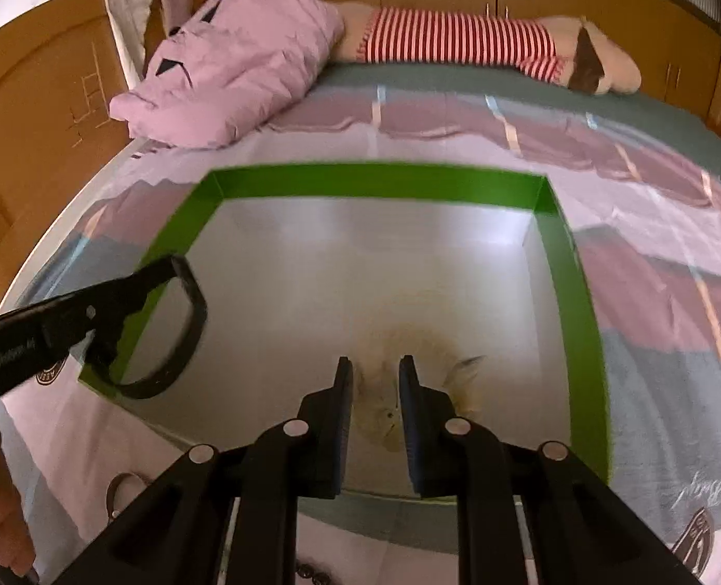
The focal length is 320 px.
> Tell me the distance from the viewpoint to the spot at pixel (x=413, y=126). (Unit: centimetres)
~39.9 centimetres
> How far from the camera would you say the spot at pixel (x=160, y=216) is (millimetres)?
~344 millimetres
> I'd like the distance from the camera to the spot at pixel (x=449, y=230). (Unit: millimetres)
~248 millimetres
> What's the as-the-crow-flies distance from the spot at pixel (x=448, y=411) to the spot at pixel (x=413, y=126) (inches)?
~16.3 inches
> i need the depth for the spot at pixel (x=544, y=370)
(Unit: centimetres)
~17.5 centimetres
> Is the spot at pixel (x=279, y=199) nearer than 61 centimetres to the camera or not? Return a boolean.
True
